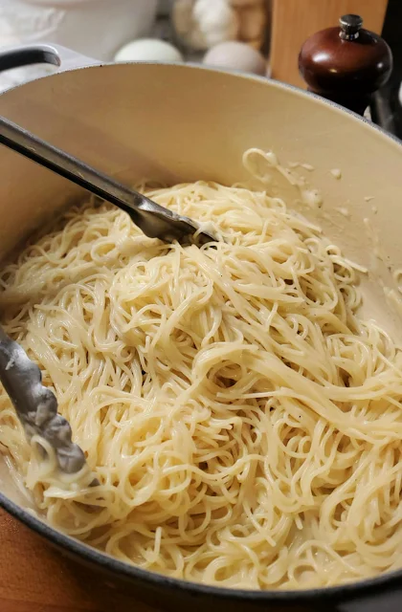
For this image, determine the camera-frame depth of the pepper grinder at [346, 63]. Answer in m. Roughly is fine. around 0.55 meters
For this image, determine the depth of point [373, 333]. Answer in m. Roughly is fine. around 0.55 meters
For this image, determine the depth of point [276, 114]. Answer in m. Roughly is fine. around 0.57 meters
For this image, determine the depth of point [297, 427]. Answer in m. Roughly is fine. around 0.50 meters
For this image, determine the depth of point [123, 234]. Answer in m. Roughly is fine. around 0.57 meters
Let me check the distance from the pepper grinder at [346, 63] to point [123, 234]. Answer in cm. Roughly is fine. around 18 centimeters
